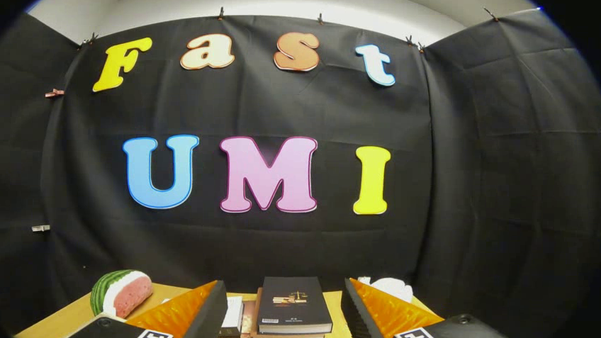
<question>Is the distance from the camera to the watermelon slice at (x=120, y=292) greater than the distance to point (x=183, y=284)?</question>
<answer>no</answer>
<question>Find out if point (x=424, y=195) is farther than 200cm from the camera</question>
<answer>no</answer>
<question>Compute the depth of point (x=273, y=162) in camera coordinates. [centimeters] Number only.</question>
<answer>89.5</answer>
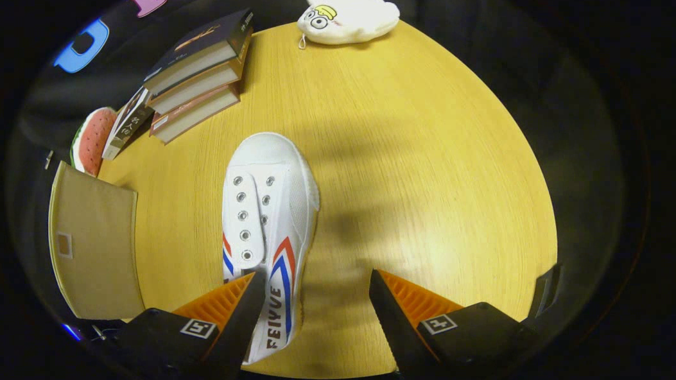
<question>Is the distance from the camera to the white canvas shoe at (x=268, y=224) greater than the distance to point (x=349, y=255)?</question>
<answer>no</answer>
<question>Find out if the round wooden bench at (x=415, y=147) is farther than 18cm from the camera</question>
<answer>yes</answer>
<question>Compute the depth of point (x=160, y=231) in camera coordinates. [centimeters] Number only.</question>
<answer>23.2</answer>
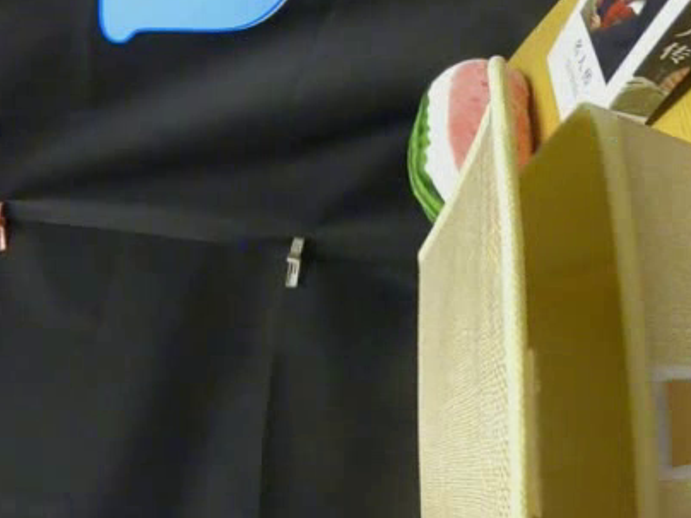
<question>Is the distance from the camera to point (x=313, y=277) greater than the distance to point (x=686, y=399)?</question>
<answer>yes</answer>
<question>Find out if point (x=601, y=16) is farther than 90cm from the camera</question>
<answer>no</answer>
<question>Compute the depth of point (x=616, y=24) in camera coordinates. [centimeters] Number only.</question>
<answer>39.2</answer>
